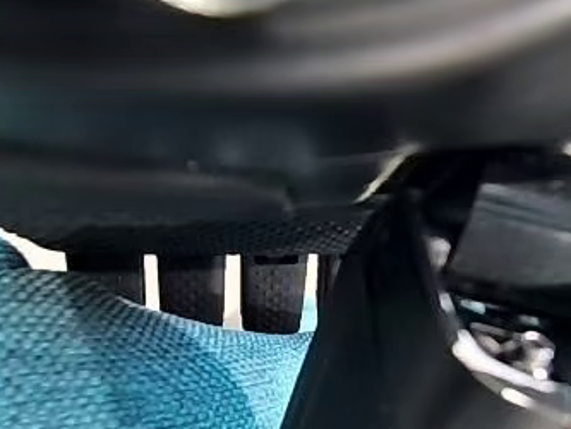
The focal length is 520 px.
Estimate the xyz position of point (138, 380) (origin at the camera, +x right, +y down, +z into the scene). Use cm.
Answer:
(-2.2, 2.5, 7.4)

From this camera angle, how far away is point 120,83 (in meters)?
0.050

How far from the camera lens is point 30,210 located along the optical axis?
0.065m

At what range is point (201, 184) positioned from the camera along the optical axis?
6.2 cm

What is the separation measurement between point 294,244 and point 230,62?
0.039m

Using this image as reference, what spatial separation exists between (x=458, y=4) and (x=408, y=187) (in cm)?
2.4

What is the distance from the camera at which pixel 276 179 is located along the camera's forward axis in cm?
6.3

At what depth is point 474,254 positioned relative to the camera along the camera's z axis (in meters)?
0.064

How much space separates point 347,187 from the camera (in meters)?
0.066

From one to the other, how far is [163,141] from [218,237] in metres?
0.027

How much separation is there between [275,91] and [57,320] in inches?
1.85

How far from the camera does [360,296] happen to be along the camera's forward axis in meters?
0.066

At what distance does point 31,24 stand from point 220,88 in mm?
17

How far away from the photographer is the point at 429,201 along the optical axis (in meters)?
0.066

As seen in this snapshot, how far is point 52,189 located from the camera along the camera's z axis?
61mm

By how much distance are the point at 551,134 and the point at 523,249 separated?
0.013 m

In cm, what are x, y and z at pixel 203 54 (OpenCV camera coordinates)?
(-0.7, -1.4, 4.9)

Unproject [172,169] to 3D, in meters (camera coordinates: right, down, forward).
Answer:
(-0.013, -0.005, 0.059)
